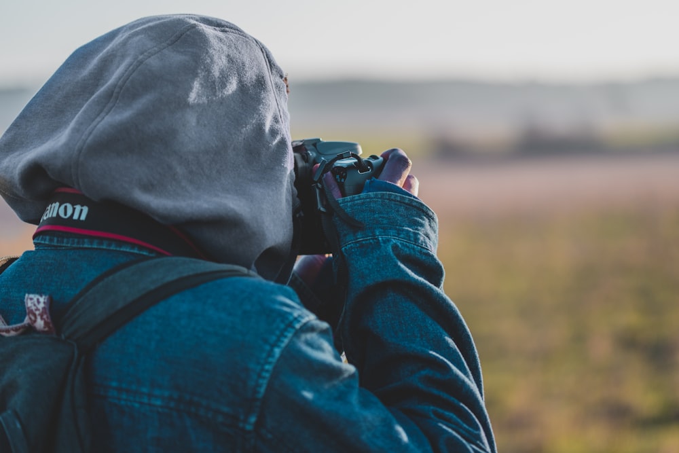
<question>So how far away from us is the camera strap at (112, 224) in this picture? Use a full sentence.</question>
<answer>The camera strap at (112, 224) lies at roughly 90.8cm from the camera.</answer>
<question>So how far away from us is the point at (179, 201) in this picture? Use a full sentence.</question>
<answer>The point at (179, 201) lies at roughly 90.4cm from the camera.</answer>
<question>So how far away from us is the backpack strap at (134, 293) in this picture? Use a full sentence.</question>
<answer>The backpack strap at (134, 293) lies at roughly 85.7cm from the camera.</answer>
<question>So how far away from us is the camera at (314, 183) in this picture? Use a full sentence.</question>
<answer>The camera at (314, 183) lies at roughly 105.9cm from the camera.</answer>
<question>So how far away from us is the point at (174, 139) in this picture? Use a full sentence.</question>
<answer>The point at (174, 139) lies at roughly 90.7cm from the camera.</answer>
